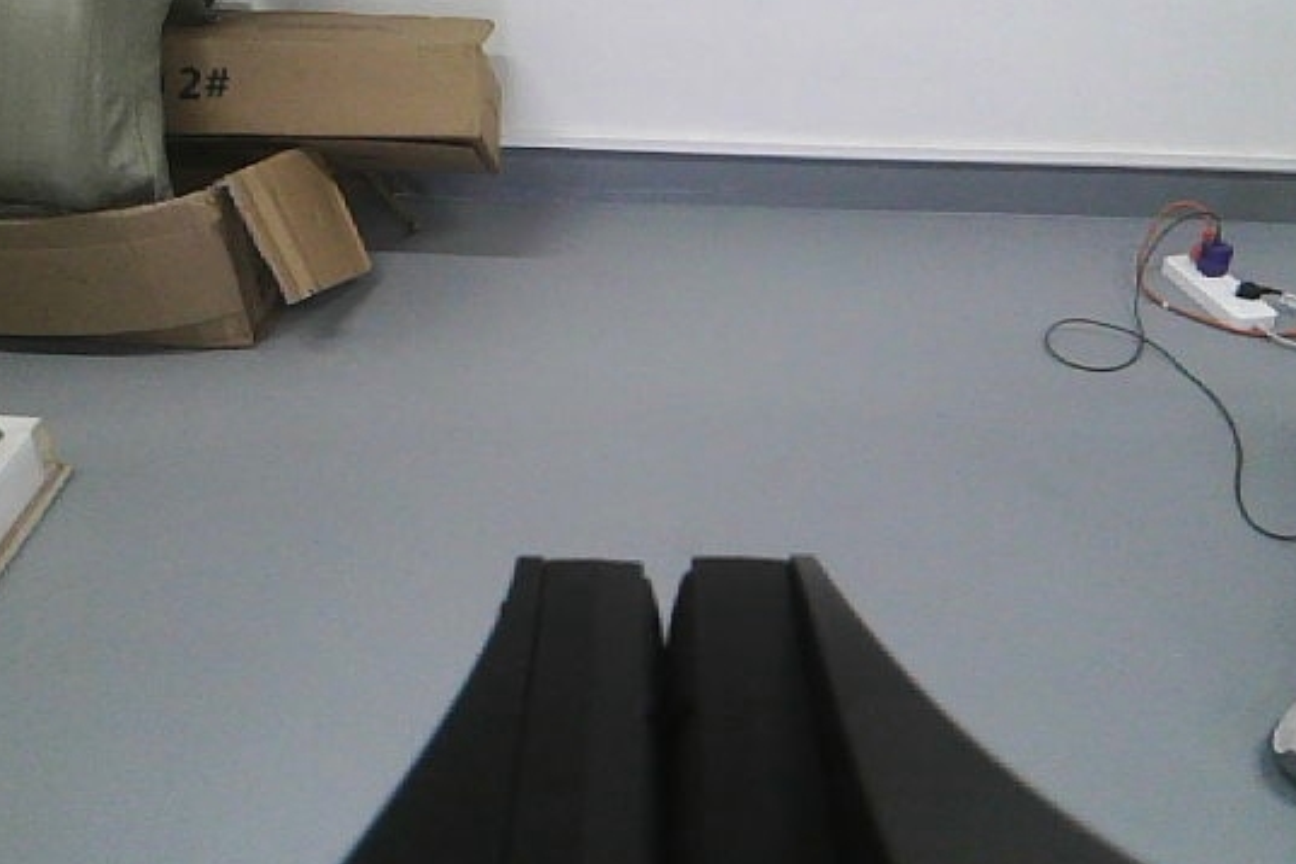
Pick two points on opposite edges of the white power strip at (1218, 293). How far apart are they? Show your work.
Real span ≈ 21.3 cm
Opposite edges: (1169, 256), (1265, 329)
Span in the image = √((1265 − 1169)² + (329 − 256)²) = 121 px
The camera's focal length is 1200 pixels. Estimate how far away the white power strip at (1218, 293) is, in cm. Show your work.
Depth = focal length × real span / span in the image = 1200 × 21.3 / 121 = 211.2 cm
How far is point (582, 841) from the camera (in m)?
0.092
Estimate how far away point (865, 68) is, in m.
2.154
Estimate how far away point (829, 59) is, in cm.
214.5
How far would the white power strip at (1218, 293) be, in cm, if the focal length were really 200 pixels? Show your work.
Depth = focal length × real span / span in the image = 200 × 21.3 / 121 = 35.2 cm
